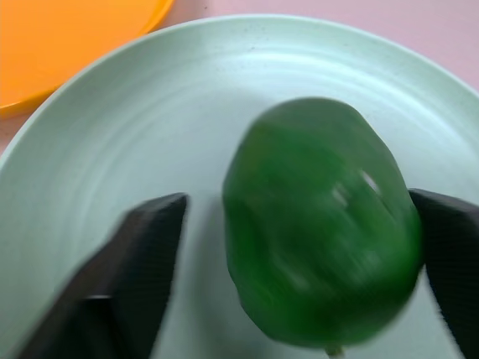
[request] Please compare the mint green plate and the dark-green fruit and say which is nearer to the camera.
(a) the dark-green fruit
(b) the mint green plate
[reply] a
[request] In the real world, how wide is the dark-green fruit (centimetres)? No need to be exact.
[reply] 5 cm
